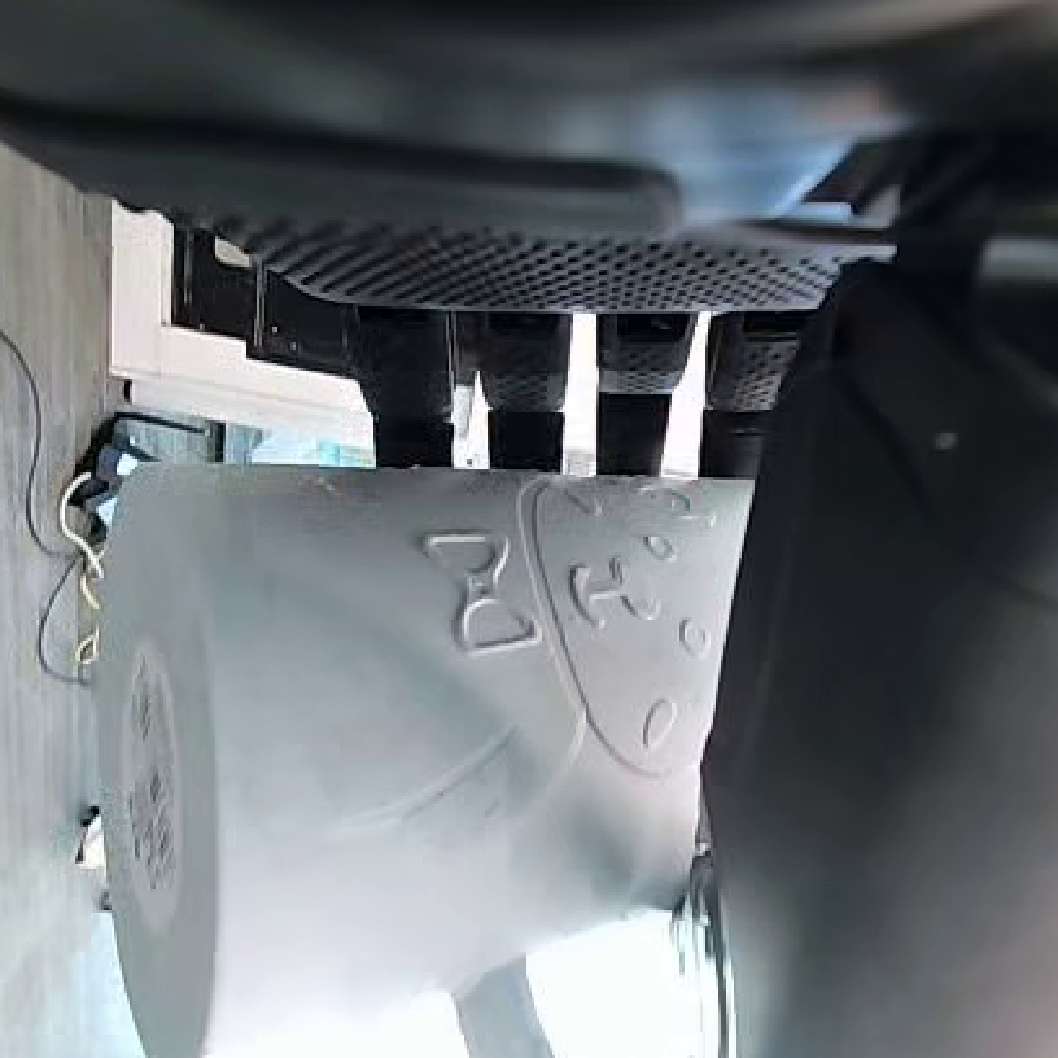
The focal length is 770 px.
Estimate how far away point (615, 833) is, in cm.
8.4
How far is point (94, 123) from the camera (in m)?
0.05
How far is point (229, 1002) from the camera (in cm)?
7.4
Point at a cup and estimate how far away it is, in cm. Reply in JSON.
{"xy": [395, 753], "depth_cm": 7.5}
